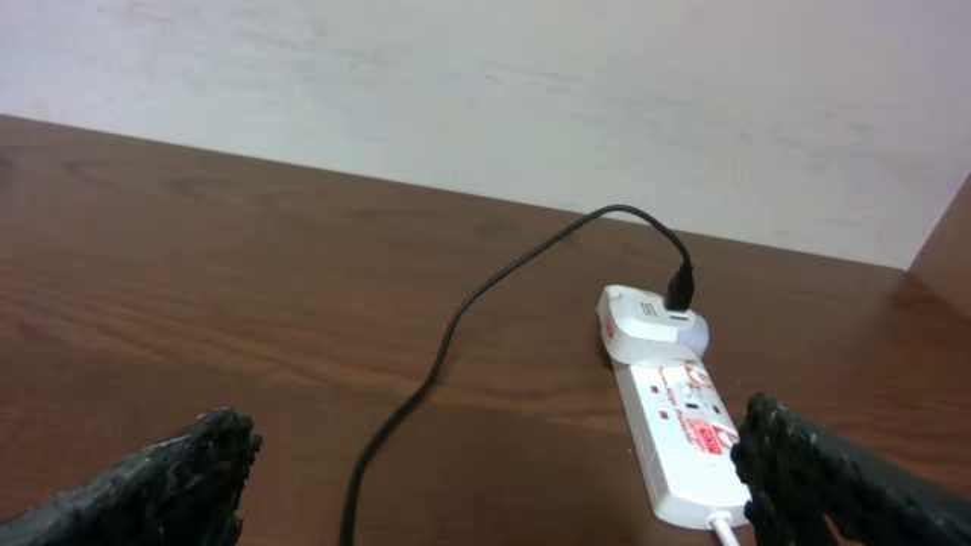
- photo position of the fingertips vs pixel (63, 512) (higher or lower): Higher
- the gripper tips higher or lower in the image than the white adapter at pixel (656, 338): Lower
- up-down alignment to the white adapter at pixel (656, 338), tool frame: Down 11.1 cm
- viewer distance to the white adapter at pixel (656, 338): 33.6 cm
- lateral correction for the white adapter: Right
